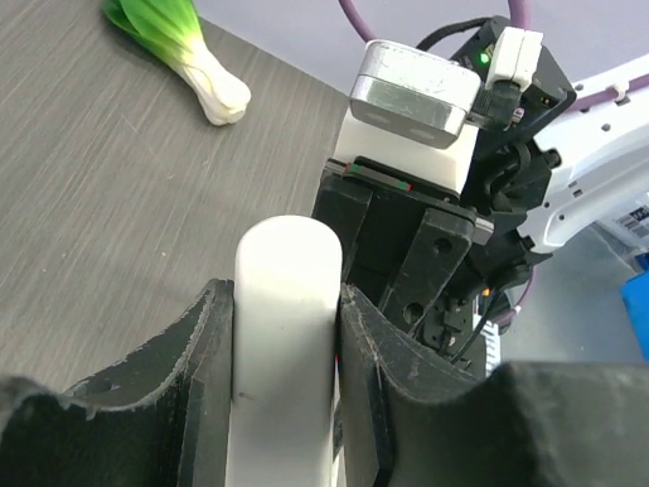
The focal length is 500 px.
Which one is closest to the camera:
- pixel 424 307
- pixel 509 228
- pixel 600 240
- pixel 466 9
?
pixel 424 307

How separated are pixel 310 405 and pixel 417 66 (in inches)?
4.64

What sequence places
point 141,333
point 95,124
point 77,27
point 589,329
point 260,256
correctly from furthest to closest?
point 589,329 → point 77,27 → point 95,124 → point 141,333 → point 260,256

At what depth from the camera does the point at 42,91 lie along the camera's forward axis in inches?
20.00

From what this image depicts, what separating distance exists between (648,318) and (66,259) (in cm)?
78.6

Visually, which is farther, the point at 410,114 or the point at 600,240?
the point at 600,240

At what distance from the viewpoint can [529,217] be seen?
19.76 inches

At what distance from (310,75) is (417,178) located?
554 millimetres

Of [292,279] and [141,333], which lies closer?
[292,279]

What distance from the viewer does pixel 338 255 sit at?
0.430ft

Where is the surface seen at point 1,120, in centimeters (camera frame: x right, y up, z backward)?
(-32.3, 12.3, -47.1)

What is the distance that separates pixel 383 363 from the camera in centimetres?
8.6

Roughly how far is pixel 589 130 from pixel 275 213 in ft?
1.11

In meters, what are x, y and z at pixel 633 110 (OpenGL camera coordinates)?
(0.197, 0.085, -0.324)

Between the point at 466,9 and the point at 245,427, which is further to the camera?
the point at 466,9

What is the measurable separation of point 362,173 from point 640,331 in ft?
2.39

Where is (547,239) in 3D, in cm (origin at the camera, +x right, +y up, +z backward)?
(21.8, 0.4, -49.6)

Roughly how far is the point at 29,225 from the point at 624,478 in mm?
498

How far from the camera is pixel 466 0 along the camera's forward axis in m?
0.65

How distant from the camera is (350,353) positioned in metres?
0.11

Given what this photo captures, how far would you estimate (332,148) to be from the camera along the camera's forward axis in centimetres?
67.1

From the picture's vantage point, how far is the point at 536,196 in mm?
336

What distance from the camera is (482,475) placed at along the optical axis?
47 millimetres
